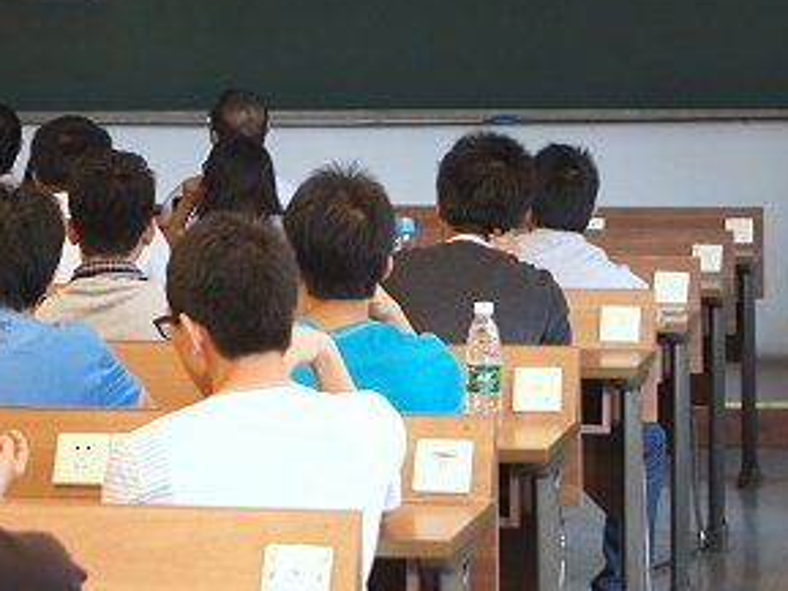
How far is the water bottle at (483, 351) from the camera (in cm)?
676.7
